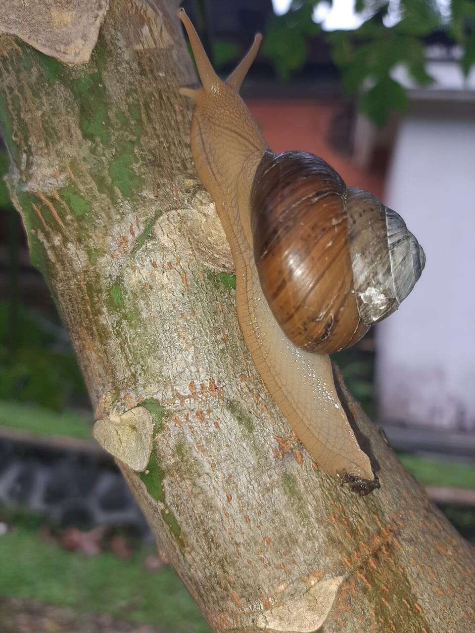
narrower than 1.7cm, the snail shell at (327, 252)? nope
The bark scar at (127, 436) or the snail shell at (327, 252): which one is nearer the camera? The bark scar is closer to the camera.
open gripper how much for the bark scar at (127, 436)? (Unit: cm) Around 1.2cm across.
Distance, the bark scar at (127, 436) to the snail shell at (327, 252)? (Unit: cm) The distance is about 6.5cm.
